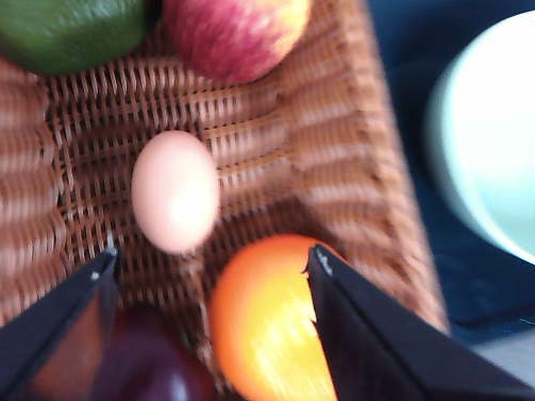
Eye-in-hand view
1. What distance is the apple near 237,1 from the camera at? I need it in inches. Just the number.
8.2
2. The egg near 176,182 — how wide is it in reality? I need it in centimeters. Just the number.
4.2
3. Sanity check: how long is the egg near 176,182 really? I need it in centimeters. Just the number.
5.9
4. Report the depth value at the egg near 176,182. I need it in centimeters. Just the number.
22.7
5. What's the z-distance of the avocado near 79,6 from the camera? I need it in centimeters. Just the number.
21.7
